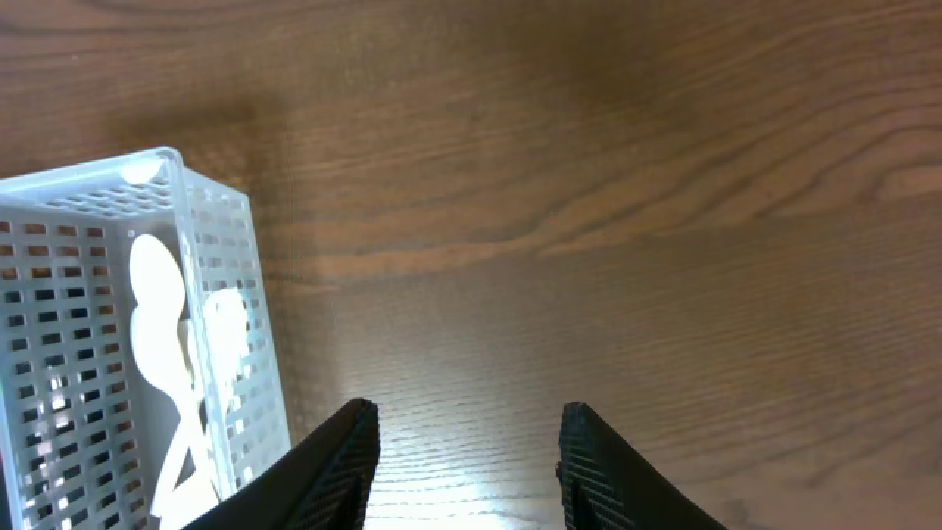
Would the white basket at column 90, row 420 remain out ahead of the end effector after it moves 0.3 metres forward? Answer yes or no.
No.
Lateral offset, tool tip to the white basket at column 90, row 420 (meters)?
0.242 metres to the left.
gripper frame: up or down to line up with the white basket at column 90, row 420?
Down.
